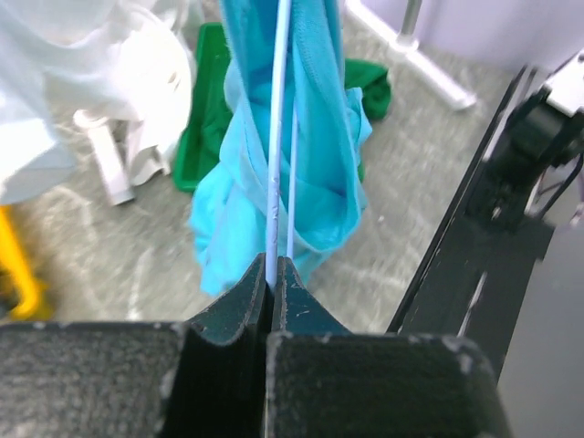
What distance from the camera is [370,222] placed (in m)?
0.49

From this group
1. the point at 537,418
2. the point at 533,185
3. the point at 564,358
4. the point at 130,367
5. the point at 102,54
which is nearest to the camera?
the point at 130,367

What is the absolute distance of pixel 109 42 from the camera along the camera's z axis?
0.49 metres

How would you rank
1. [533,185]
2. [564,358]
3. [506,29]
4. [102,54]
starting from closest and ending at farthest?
[564,358] < [102,54] < [533,185] < [506,29]

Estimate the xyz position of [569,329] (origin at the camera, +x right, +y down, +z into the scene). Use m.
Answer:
(0.330, 0.128, 0.418)

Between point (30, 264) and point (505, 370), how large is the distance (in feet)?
1.94

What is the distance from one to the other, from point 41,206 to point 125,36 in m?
0.28

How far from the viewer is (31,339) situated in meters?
0.03

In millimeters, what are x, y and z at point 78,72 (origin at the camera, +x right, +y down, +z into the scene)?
(-245, -171, 407)

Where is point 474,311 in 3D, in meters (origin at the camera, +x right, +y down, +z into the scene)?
(0.222, 0.109, 0.427)

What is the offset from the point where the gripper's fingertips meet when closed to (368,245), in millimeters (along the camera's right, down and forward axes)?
(109, 14, 327)

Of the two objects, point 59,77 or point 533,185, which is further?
point 533,185

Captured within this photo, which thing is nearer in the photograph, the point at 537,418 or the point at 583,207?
the point at 537,418

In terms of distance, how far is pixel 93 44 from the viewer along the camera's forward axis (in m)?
0.44

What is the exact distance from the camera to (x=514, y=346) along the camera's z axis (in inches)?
16.08

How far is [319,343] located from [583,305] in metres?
0.54

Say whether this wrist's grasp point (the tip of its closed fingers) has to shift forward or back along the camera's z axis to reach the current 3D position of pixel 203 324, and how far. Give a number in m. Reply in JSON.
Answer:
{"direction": "back", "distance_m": 0.072}

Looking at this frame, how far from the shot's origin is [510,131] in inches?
17.60

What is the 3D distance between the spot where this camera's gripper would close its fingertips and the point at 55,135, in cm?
23.3

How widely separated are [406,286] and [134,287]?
34.0 cm

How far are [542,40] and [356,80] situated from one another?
0.39m

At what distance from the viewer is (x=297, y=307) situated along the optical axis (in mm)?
90

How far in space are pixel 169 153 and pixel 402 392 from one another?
492mm

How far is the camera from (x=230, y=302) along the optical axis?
0.09 metres

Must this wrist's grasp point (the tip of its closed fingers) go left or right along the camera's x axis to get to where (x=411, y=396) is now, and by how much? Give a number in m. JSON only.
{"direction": "right", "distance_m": 0.016}

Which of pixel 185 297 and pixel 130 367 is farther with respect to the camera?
pixel 185 297

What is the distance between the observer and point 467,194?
20.34 inches
